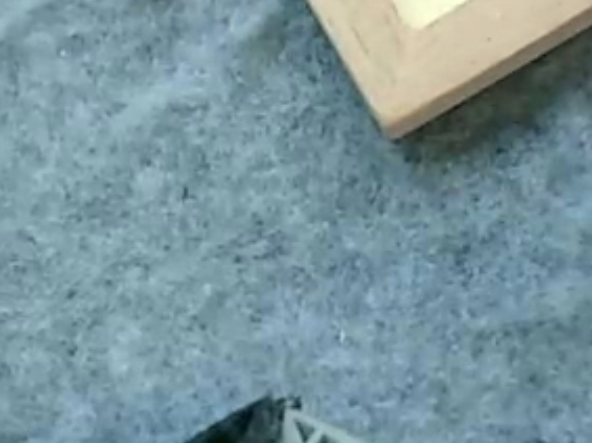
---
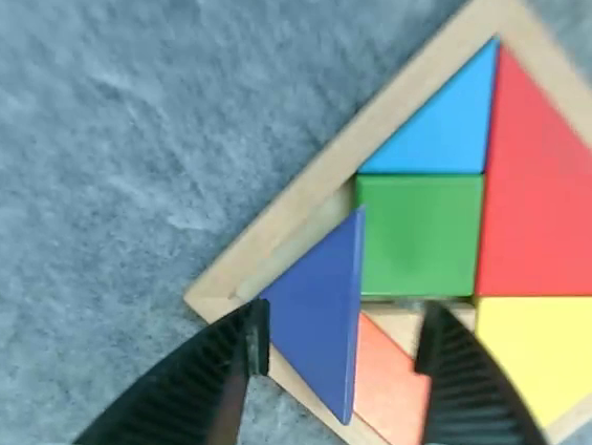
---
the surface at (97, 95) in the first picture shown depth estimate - 14.5 cm
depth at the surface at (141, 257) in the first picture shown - 14.0 cm
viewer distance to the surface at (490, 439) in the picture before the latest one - 12.6 cm
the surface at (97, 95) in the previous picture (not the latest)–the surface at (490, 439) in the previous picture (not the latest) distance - 7.7 cm
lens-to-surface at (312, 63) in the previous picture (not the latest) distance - 13.9 cm
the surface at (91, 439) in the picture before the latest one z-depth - 13.8 cm
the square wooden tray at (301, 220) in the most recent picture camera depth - 13.3 cm
